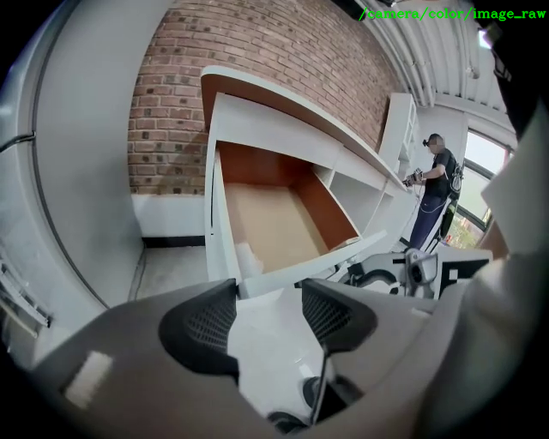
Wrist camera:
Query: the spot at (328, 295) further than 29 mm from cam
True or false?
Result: true
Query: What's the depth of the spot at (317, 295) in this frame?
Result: Depth: 74 mm.
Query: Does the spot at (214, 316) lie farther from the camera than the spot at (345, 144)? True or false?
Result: false
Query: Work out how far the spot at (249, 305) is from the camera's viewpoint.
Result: Estimated at 534 mm.
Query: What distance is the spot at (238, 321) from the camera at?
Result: Approximately 470 mm.
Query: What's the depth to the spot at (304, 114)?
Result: Around 191 mm.
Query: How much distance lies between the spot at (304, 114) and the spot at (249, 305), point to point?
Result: That's roughly 710 mm.
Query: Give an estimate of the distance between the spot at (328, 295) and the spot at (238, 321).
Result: Roughly 608 mm in a straight line.
